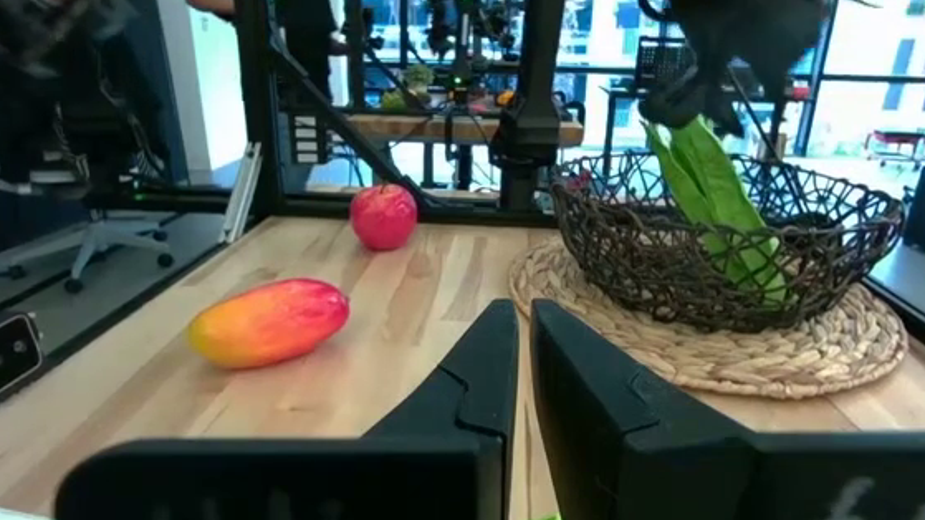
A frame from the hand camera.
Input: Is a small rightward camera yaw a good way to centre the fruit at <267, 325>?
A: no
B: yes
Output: A
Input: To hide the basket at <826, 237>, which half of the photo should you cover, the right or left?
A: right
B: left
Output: A
